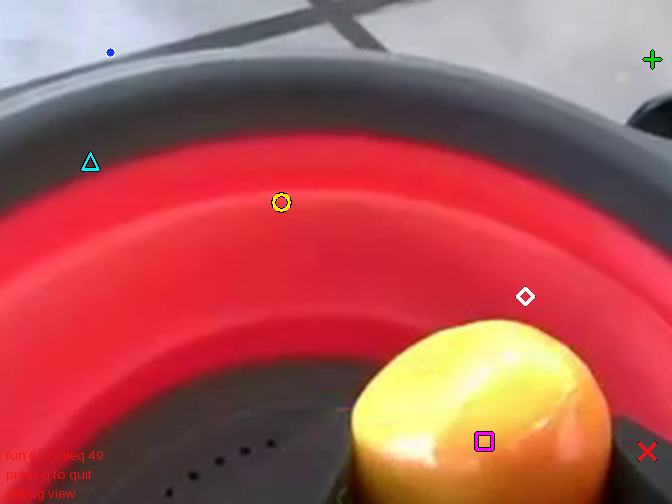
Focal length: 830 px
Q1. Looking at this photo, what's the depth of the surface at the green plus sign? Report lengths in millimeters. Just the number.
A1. 2077

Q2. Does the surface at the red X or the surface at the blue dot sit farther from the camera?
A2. surface at the blue dot

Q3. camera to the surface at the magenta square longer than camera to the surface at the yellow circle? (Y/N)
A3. N.

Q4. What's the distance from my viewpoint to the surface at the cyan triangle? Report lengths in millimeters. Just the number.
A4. 151

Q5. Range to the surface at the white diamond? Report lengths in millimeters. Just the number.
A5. 164

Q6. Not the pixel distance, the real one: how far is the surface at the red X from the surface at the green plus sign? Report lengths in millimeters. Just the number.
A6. 2193

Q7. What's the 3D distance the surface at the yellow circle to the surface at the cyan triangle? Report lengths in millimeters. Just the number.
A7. 36

